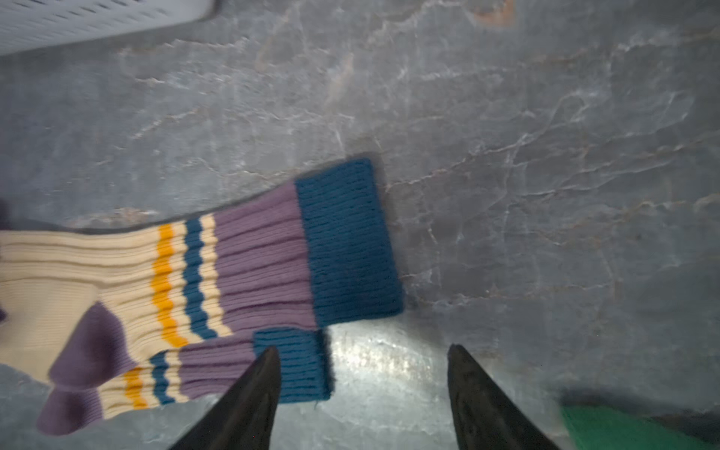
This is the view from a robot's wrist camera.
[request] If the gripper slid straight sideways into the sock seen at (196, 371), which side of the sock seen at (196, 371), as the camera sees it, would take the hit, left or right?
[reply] right
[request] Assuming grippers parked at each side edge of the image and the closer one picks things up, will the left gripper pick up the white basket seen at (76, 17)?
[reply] yes
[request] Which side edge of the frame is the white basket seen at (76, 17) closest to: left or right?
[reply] left
